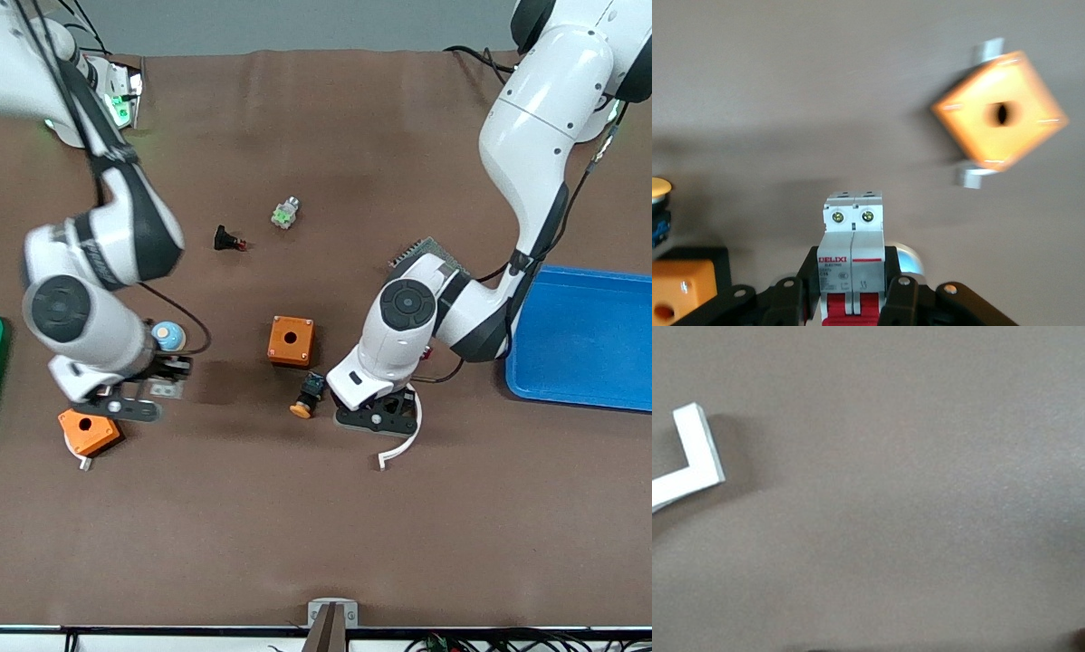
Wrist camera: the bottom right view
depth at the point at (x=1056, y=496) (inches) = 7.3
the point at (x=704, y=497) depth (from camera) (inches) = 6.9
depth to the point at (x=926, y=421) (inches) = 7.3
